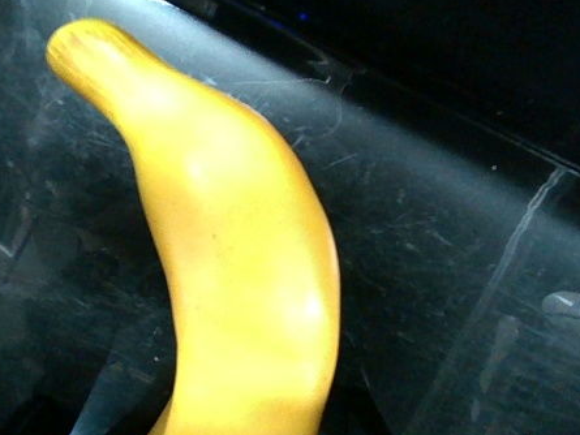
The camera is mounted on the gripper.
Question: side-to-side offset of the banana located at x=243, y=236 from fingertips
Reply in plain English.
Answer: From here, 1.2 centimeters right.

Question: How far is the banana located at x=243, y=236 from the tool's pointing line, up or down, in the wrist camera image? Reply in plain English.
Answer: Just 6.4 centimeters up.

